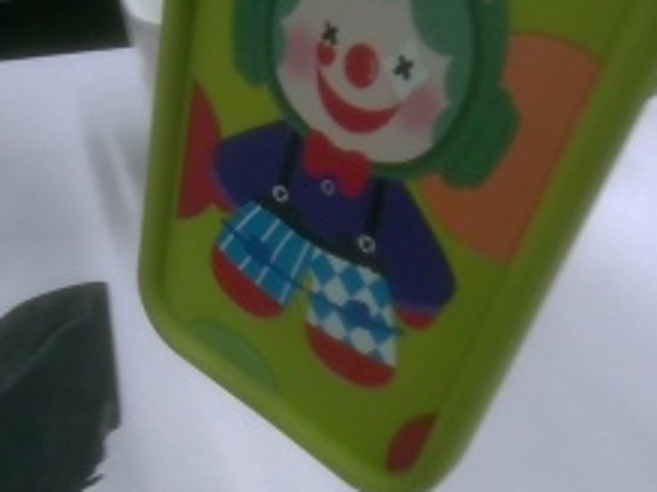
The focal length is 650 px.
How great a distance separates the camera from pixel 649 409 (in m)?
0.239

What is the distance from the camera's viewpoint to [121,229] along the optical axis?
1.039 ft

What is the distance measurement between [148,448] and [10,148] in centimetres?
22.3

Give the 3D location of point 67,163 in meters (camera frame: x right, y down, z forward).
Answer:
(-0.142, -0.045, 0.359)

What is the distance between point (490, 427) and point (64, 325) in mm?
188

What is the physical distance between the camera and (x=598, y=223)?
1.064ft

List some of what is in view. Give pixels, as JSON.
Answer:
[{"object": "case", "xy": [367, 133]}]

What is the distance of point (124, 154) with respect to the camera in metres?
0.367

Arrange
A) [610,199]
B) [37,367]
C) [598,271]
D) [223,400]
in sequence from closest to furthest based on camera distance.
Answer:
[37,367] < [223,400] < [598,271] < [610,199]

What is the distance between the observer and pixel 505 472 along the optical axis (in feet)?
0.718

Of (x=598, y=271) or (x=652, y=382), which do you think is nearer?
(x=652, y=382)

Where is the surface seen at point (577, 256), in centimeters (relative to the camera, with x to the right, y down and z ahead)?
(11.8, 0.5, 30.5)

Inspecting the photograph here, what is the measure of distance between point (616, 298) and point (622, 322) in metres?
0.014

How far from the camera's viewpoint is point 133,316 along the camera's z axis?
0.897 feet

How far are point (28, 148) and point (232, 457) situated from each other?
236mm

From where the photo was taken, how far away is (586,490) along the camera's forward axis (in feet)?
0.701

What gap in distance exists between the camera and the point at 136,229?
12.50 inches

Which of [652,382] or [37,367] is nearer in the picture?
[37,367]
